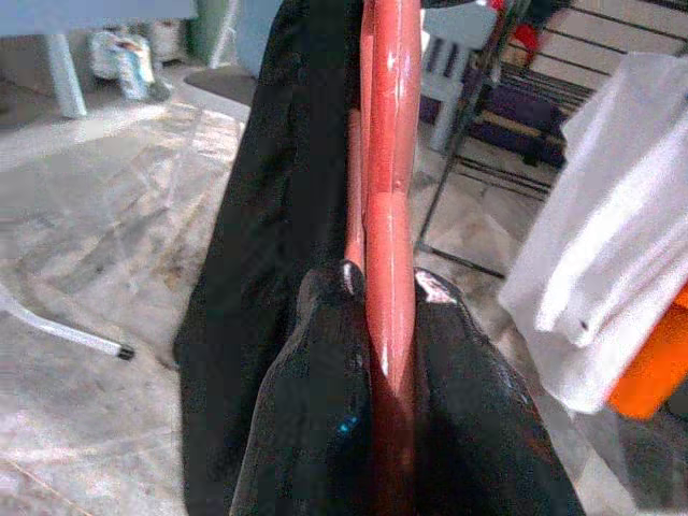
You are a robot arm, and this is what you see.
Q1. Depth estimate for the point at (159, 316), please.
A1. Approximately 1009 millimeters

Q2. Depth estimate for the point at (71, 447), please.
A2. Approximately 767 millimeters

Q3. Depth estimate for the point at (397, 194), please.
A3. Approximately 77 millimeters

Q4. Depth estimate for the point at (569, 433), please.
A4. Approximately 1024 millimeters

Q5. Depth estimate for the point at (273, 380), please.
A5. Approximately 63 millimeters

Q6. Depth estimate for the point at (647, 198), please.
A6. Approximately 806 millimeters

